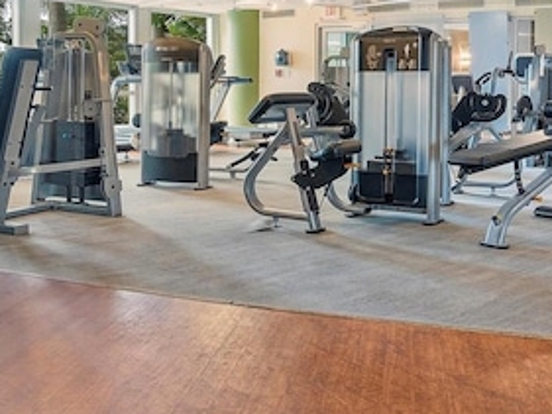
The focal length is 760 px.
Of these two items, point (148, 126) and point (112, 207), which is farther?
point (148, 126)

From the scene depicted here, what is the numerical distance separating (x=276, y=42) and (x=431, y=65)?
1051 cm

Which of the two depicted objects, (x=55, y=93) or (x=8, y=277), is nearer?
(x=8, y=277)

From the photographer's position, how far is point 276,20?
15.6 m

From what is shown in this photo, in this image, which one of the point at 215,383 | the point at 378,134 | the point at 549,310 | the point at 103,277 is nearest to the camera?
the point at 215,383

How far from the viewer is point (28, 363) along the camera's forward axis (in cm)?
268

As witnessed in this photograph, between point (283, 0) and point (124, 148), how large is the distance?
4409mm

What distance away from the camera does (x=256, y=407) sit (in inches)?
87.8

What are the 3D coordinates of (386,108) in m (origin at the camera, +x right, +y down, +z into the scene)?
(0.85, -0.75, 5.76)

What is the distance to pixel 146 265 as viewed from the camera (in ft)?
13.7

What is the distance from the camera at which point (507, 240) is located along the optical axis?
4758 millimetres

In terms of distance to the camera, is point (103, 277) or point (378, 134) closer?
point (103, 277)

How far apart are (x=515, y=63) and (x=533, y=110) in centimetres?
284

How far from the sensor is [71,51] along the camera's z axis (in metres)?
6.23

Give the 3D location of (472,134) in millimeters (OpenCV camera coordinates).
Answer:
(1824, -674, 6882)

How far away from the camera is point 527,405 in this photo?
218cm

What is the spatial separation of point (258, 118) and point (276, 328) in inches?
96.2

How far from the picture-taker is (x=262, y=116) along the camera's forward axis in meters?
5.19

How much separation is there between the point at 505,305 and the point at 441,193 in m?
2.60

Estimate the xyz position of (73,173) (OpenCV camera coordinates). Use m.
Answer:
(-1.61, -0.28, 6.36)

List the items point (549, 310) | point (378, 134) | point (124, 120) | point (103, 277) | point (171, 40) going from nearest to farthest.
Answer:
1. point (549, 310)
2. point (103, 277)
3. point (378, 134)
4. point (171, 40)
5. point (124, 120)

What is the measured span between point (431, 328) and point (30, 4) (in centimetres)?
1116

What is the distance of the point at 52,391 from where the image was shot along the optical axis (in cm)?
242
